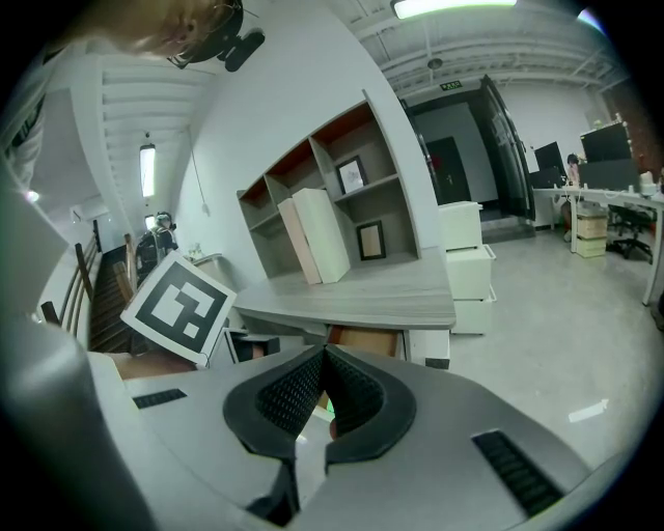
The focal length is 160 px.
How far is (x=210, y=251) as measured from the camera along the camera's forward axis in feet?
5.615

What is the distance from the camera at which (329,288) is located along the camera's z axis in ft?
1.615

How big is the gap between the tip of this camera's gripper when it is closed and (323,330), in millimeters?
333

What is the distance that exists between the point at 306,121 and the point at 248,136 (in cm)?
48.7

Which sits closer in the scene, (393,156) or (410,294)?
(410,294)

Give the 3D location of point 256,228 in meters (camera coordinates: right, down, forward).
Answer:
(-0.450, -0.231, 0.907)

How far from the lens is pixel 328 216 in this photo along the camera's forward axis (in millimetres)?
545

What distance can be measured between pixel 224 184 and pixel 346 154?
43.17 inches

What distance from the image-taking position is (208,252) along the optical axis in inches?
69.79

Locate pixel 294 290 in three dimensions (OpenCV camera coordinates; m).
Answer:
(-0.135, 0.095, 0.584)

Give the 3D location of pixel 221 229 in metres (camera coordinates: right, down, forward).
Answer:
(-1.063, -0.358, 1.348)

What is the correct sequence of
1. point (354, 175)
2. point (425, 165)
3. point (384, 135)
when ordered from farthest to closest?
point (354, 175) > point (425, 165) > point (384, 135)

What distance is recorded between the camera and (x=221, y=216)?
1.267 metres

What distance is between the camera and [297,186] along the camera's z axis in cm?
75.2

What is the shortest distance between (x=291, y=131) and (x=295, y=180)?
10.58 inches

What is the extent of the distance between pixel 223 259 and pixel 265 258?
947 mm

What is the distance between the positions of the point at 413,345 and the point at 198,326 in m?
0.392

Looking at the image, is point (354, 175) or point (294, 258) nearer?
point (354, 175)

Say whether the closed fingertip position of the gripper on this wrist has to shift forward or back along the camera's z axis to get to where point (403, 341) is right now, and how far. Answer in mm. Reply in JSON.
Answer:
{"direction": "forward", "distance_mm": 182}

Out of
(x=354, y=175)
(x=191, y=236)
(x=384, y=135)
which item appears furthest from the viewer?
(x=191, y=236)

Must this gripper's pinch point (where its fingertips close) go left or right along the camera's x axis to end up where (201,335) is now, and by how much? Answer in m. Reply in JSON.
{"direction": "left", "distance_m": 0.084}

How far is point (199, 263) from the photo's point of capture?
1.116 m

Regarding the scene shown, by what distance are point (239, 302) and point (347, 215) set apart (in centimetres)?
63.1

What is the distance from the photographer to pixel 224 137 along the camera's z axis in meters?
0.903

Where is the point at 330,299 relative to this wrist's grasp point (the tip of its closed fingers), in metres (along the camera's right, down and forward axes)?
(0.009, 0.036, 0.308)

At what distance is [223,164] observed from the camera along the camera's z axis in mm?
1010

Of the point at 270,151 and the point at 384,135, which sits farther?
the point at 270,151
